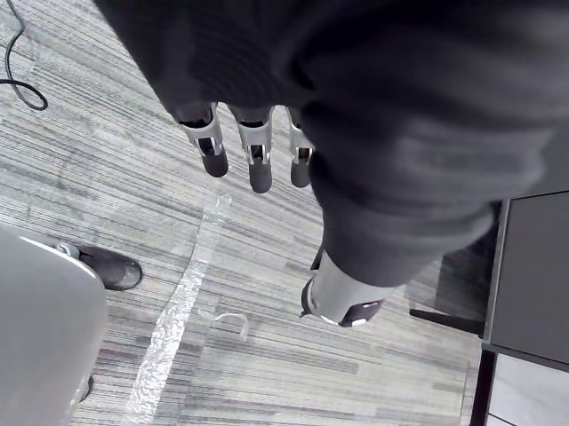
Query: is point (201, 292) more distant from the lens than point (76, 317)
Result: yes
Query: Which is farther out, point (474, 271) or point (36, 94)?
Result: Point (474, 271) is deeper.
Query: Depth of point (197, 125) from the viewer?
Result: It's 12.5 cm away.
Query: Let me know whether point (244, 368) is farther from the camera than 30 cm.
Result: yes
Query: Depth reading at point (116, 43)?
Result: 53.3 cm.
Query: I want to know how far point (76, 317) is from point (244, 368).
Result: Approximately 50.1 cm.
Query: How much is the distance from point (474, 271) to point (197, 125)?
Result: It's about 120.3 cm.
